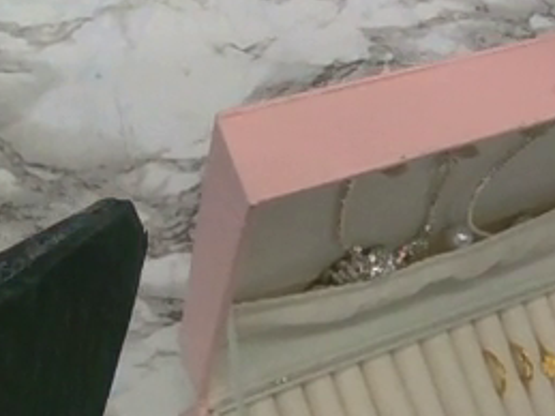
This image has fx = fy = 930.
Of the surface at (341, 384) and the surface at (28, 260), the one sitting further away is the surface at (341, 384).
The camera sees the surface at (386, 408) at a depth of 41cm.
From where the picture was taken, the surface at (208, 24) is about 51cm away.
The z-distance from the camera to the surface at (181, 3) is 51cm.
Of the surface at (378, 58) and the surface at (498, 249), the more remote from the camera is the surface at (378, 58).
